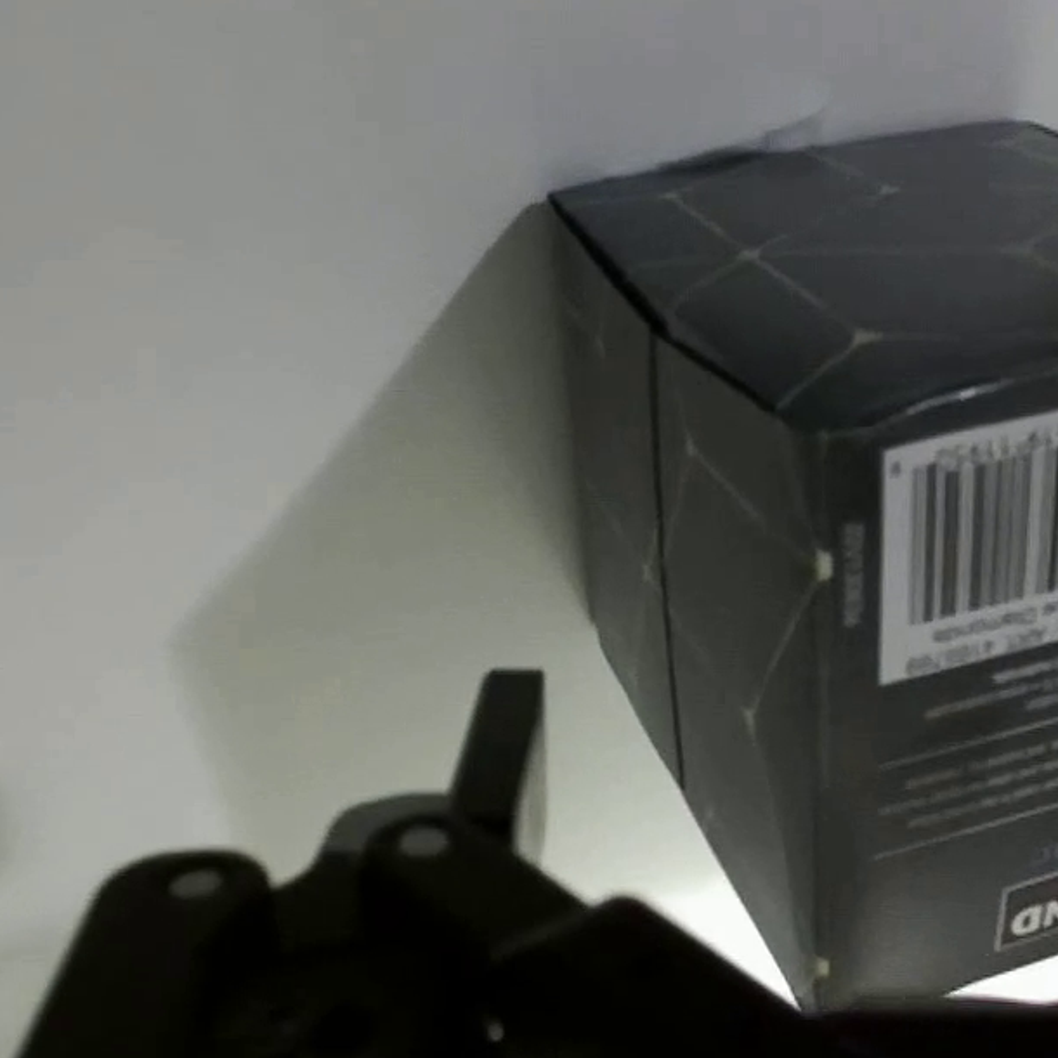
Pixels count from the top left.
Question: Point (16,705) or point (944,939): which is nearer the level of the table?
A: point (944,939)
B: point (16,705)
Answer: B

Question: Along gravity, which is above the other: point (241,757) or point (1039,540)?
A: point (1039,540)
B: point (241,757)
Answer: A

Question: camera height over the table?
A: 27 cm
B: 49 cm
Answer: A

